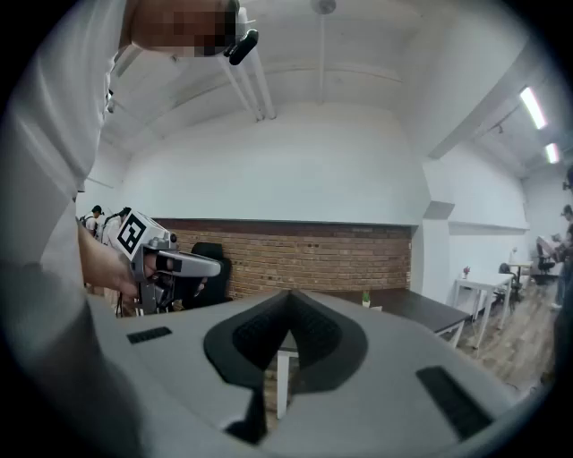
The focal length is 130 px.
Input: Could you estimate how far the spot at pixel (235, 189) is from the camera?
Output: 1.39 m.
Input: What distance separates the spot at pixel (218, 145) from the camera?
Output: 1.55 m or so.
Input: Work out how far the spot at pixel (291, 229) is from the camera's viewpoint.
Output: It's about 1.37 m away.
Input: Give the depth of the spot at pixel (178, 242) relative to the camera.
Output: Depth: 1.59 m.
